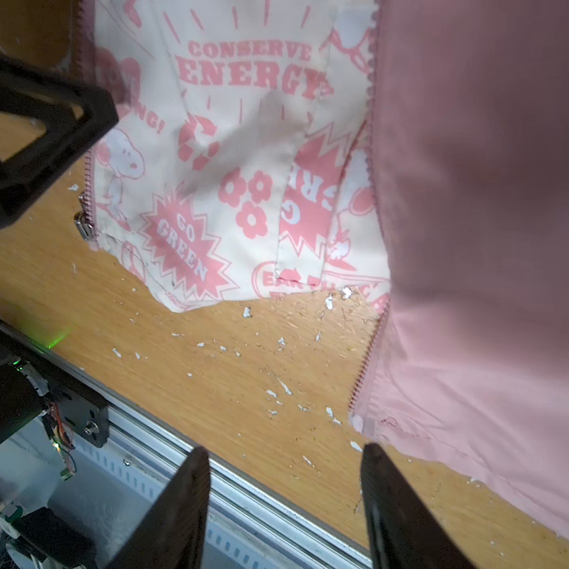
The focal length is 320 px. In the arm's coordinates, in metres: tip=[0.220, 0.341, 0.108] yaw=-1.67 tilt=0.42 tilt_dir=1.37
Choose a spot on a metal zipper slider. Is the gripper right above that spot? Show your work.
Metal zipper slider: at (84, 228)
Spot straight below the gripper: (349, 306)
Gap right in the picture: about -0.189 m
Gap up in the picture: about 0.023 m
Picture right, in the arm's axes = (cos(yaw), sin(yaw)) = (cos(-1.67), sin(-1.67)) = (-0.099, -0.995)
Picture up, in the arm's axes = (-sin(yaw), cos(yaw)) = (0.995, -0.099)
Move = gap right * picture right + gap up * picture up = -0.189 * (-0.099, -0.995) + 0.023 * (0.995, -0.099) = (0.042, 0.186) m
Target = tip + move = (0.220, 0.341) + (0.042, 0.186) = (0.262, 0.527) m
Distance to move = sqrt(0.042^2 + 0.186^2) = 0.191 m
Lined up (within 0.02 m)? 0.191 >= 0.02, so no
